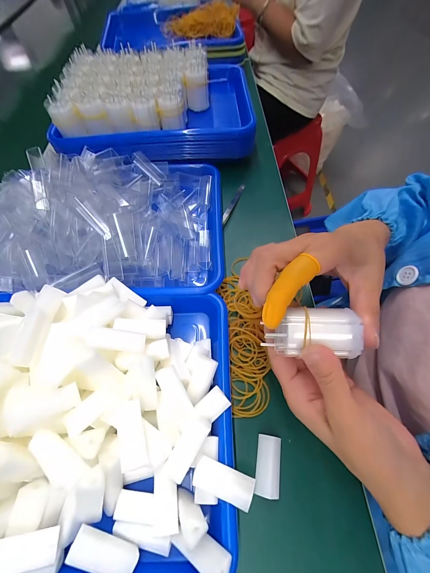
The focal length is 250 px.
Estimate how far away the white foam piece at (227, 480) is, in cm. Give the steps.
Edge pixels: (195, 469), (252, 496)
Actual size ~ 4.9 cm
Size in pixels = sqrt((252 - 195)**2 + (496 - 469)**2) = 63 px
Depth = focal length * actual size / size in pixels = 250 * 4.9 / 63 = 19.4 cm
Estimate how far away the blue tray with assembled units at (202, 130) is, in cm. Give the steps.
Edge pixels: (49, 126), (256, 125)
Actual size ~ 36.5 cm
Size in pixels = sqrt((256 - 49)**2 + (126 - 125)**2) = 207 px
Depth = focal length * actual size / size in pixels = 250 * 36.5 / 207 = 44.1 cm
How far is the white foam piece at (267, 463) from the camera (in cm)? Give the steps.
Edge pixels: (269, 435), (266, 499)
Actual size ~ 5.6 cm
Size in pixels = sqrt((269 - 266)**2 + (499 - 435)**2) = 64 px
Depth = focal length * actual size / size in pixels = 250 * 5.6 / 64 = 21.9 cm
